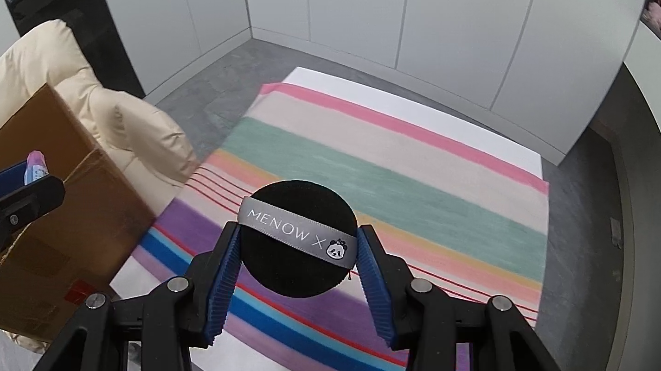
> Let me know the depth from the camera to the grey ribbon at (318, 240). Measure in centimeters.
The grey ribbon at (318, 240) is at a depth of 11 cm.
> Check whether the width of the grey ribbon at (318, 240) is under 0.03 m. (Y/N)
Y
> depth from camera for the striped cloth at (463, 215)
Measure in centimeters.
The striped cloth at (463, 215) has a depth from the camera of 35 cm.
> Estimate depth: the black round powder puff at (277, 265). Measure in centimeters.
The range from the camera to the black round powder puff at (277, 265) is 11 cm.
